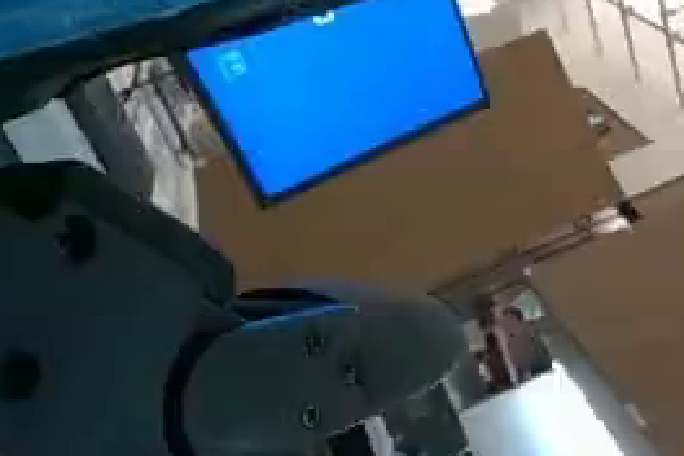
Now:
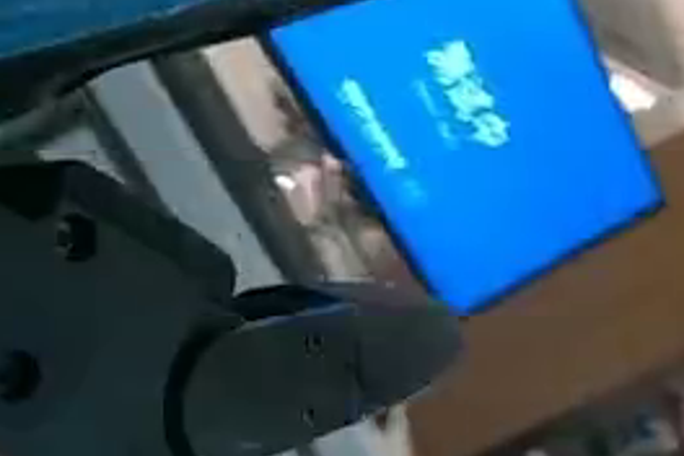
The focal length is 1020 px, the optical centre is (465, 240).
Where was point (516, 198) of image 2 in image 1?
[342, 83]
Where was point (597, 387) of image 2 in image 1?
[412, 284]
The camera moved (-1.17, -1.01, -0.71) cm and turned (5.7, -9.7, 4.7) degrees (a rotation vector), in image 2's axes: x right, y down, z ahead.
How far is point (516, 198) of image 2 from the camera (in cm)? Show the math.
In image 1: (342, 83)
Lens distortion: small
Without the rotation = (342, 83) rotated by (-5.7, 9.7, -4.7) degrees = (508, 190)
Parallax in x = 508 - 516 = -8 px, too small to triangulate
Depth by eye ≈ 128.4 cm
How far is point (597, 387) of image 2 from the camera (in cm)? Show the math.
In image 1: (412, 284)
Lens distortion: small
Without the rotation = (412, 284) rotated by (-5.7, 9.7, -4.7) degrees = (594, 384)
Parallax in x = 594 - 597 = -3 px, too small to triangulate
Depth by eye ≈ 358.5 cm
